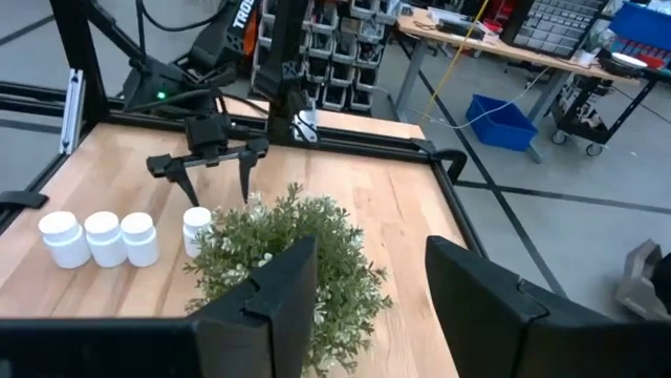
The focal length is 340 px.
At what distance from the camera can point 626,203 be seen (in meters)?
2.73

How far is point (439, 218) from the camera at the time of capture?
68.6cm

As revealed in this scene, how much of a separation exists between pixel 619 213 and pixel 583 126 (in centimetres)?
107.1

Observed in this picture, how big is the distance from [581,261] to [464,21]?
5.981ft

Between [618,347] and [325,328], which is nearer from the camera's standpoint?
[618,347]

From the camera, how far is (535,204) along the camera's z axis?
244.0cm

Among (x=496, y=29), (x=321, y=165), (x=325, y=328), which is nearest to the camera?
(x=325, y=328)

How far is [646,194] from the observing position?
2.91 m

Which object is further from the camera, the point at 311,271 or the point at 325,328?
the point at 325,328

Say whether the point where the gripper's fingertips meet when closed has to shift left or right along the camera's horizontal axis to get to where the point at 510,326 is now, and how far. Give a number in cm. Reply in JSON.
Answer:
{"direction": "right", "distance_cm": 2.1}

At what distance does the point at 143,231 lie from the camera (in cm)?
43.0

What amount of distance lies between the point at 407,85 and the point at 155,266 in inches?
110.01

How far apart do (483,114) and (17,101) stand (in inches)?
128.70

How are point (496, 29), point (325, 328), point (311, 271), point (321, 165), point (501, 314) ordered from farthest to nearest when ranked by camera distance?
1. point (496, 29)
2. point (321, 165)
3. point (325, 328)
4. point (311, 271)
5. point (501, 314)

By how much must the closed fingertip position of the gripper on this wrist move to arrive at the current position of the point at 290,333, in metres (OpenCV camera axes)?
(-0.020, 0.012, -0.037)

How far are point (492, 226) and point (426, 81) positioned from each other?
2211 millimetres

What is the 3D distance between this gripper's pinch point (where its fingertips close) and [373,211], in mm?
556

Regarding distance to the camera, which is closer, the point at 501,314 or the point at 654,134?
the point at 501,314

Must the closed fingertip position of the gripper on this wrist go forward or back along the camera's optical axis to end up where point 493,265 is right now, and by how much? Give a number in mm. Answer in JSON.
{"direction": "back", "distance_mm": 29}

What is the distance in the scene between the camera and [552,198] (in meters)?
2.54

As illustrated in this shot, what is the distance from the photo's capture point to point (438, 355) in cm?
46.3

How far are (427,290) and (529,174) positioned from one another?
265.8 cm

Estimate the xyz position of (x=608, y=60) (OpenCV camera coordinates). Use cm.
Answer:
(214.3, -103.2, 264.0)

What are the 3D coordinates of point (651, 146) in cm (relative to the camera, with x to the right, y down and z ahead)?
(360.1, -51.4, 383.2)

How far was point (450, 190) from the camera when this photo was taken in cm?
74.7

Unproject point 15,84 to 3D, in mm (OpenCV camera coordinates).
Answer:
(-660, -219, 688)

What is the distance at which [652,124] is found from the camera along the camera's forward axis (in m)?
4.46
